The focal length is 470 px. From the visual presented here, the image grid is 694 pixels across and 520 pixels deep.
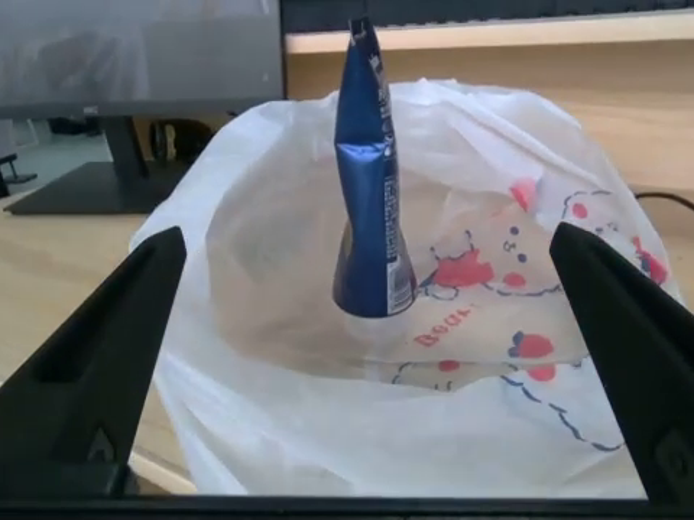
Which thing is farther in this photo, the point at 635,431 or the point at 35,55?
the point at 35,55

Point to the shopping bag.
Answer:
[266, 247]

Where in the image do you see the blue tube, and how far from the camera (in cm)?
(369, 188), 24.7 cm

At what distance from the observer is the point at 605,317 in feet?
0.326

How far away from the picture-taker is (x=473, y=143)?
355mm

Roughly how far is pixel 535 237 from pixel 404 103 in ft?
0.470

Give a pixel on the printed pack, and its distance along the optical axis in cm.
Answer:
[498,312], 33.7 cm

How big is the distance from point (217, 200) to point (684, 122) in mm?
499

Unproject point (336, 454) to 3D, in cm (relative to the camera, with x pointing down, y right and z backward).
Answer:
(7.4, -0.4, -18.0)

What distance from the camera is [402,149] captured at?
36.0 centimetres

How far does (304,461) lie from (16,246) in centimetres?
47.3

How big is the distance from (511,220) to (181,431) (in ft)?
0.955

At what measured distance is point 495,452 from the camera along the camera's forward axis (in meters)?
0.198

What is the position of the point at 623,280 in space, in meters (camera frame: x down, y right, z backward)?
(0.004, 0.058, -0.099)

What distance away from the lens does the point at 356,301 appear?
28.8 cm

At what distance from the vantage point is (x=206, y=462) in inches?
6.97

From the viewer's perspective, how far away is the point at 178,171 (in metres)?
0.640

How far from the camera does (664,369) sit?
8.0 cm

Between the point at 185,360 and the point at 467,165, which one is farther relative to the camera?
the point at 467,165

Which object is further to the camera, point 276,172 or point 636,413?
point 276,172
